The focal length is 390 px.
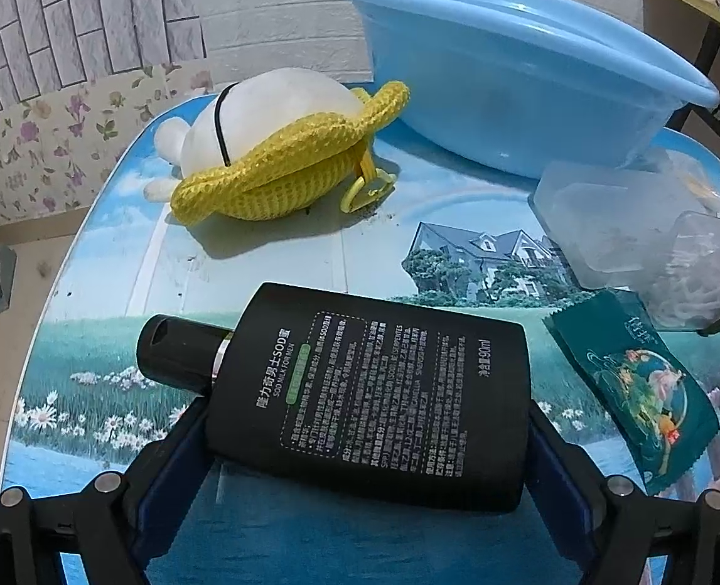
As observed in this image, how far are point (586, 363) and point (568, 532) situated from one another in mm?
74

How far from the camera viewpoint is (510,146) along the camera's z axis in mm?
172

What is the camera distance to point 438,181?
19.5cm

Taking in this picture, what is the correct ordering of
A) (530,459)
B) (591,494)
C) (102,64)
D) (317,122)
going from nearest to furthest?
(591,494) < (530,459) < (317,122) < (102,64)

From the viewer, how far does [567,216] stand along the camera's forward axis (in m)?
0.15

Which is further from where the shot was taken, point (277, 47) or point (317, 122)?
point (277, 47)

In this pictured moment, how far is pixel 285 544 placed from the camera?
94 mm

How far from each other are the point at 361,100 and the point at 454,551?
0.16m

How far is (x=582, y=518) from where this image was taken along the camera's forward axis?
60 millimetres

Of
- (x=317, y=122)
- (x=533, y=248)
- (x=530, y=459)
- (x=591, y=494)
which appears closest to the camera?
(x=591, y=494)

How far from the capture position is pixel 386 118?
0.435 ft

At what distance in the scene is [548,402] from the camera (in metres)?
0.12

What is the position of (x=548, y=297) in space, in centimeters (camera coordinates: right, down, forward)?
(8.0, 0.2, 15.0)

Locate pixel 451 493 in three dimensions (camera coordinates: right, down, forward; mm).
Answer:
(23, 51, 86)

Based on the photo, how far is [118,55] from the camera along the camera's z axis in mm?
560

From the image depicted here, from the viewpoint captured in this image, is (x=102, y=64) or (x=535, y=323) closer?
(x=535, y=323)

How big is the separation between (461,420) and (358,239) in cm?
9.6

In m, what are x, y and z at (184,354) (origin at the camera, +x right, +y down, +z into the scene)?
(-0.052, 0.018, 0.106)

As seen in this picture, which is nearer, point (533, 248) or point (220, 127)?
point (220, 127)

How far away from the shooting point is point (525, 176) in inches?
7.49

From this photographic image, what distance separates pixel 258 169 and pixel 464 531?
13.0cm

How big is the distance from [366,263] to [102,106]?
2.817 feet

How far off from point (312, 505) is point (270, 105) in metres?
0.13
